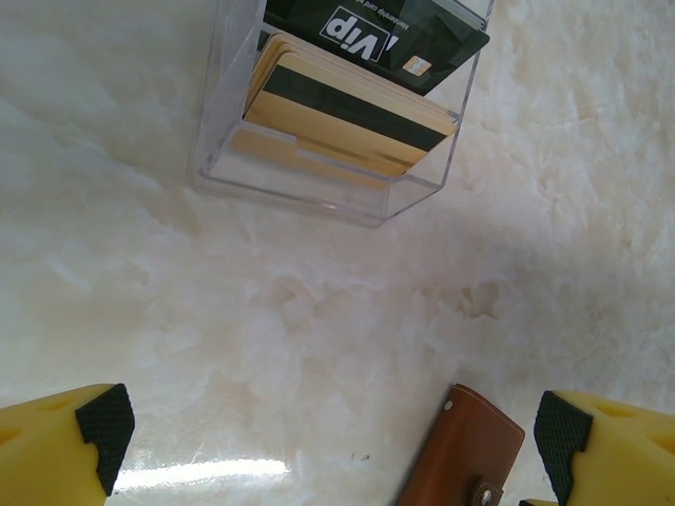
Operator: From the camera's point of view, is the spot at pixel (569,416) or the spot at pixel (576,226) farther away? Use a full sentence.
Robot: Between the spot at pixel (576,226) and the spot at pixel (569,416), the object deeper in the scene is the spot at pixel (576,226).
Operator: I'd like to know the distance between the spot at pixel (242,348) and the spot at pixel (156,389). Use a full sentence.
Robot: The distance separating the spot at pixel (242,348) and the spot at pixel (156,389) is roughly 1.6in.
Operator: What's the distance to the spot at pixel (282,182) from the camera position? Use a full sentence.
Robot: The image puts the spot at pixel (282,182) at a depth of 7.8in.
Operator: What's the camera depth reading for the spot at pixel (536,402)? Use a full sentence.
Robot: Measured from the camera, the spot at pixel (536,402) is 12.8in away.
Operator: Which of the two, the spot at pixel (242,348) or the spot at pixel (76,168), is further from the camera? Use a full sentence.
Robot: In terms of distance to the camera, between the spot at pixel (242,348) and the spot at pixel (76,168) the larger belongs to the spot at pixel (242,348).
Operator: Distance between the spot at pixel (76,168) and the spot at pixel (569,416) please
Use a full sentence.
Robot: Taking depth into account, the spot at pixel (76,168) and the spot at pixel (569,416) are 6.8in apart.
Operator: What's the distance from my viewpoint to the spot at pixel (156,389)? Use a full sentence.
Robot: The camera is separated from the spot at pixel (156,389) by 6.8in.
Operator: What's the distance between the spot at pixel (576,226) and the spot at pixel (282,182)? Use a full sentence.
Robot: The spot at pixel (282,182) lies at a distance from the spot at pixel (576,226) of about 10.6in.
